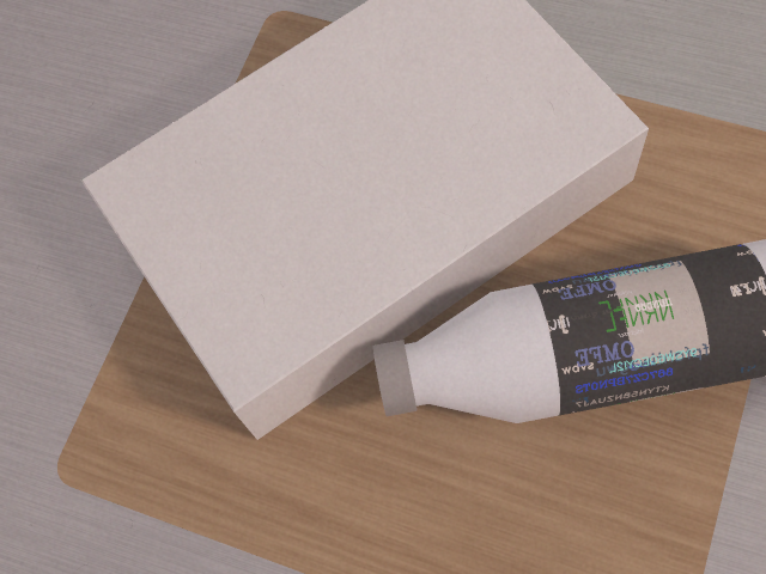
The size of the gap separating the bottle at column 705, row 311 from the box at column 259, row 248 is 4 millimetres.
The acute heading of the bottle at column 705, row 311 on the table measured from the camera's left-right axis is 10 deg.
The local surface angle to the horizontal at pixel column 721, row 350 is 46 deg.
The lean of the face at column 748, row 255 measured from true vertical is 55 deg.
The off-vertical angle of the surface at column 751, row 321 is 64 deg.
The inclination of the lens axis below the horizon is 68 deg.
